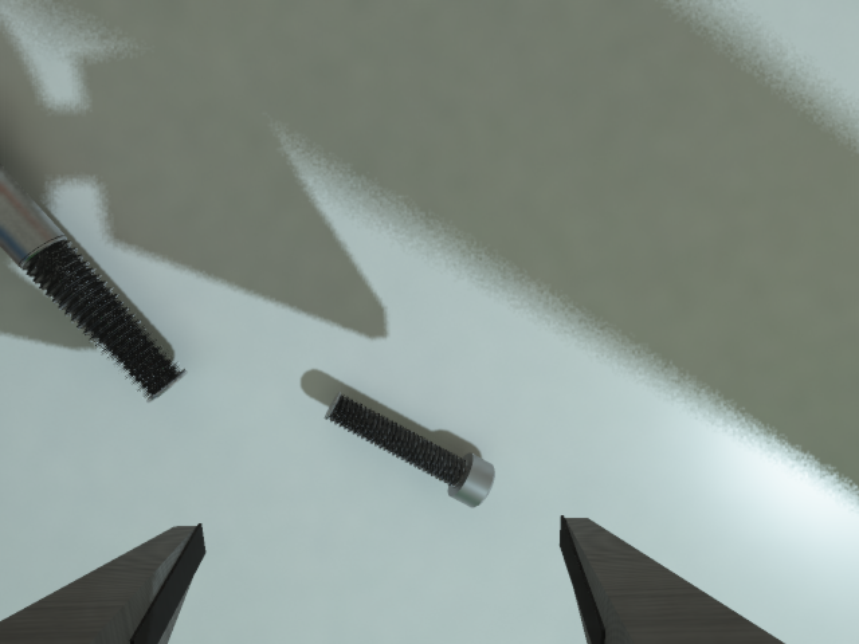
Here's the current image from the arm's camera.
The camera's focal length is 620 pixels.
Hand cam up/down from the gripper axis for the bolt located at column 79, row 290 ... up
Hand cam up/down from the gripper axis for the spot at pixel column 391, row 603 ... down
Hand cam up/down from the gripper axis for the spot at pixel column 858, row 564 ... down
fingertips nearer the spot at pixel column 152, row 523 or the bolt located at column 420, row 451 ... bolt located at column 420, row 451
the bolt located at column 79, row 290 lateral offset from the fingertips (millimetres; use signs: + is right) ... -69
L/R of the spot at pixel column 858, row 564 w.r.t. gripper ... right
